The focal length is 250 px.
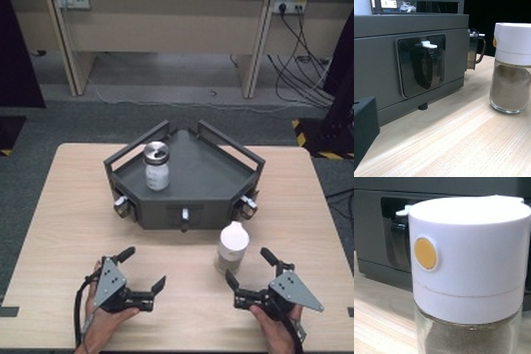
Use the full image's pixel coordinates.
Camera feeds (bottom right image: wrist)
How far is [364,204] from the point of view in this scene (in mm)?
329

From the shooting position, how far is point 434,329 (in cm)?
13.7

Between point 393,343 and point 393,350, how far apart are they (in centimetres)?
1.1

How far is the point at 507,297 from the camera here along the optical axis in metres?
0.126

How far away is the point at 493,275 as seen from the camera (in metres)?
0.118

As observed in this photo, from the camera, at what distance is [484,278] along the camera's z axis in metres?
0.117

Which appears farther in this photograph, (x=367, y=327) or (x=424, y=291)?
(x=367, y=327)

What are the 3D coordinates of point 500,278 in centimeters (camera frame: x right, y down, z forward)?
(2.7, 0.6, 11.9)

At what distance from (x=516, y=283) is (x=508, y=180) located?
115 millimetres

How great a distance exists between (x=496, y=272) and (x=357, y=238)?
0.963 ft

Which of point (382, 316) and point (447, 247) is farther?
point (382, 316)

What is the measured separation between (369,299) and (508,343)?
0.759 feet

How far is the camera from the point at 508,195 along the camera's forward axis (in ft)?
0.700

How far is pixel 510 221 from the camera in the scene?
111 mm

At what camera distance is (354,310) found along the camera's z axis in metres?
0.309

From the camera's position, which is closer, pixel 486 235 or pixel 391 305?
pixel 486 235

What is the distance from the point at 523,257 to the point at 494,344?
49 mm

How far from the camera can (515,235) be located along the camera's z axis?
0.115m

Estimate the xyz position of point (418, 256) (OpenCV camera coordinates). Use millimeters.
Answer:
(-12, -5, 124)

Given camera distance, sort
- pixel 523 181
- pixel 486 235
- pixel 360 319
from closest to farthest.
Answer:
pixel 486 235 → pixel 523 181 → pixel 360 319

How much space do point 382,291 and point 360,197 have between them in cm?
13.1

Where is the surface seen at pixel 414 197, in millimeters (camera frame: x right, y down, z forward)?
(-31, -75, 274)

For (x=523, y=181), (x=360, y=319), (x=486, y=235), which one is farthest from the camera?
(x=360, y=319)
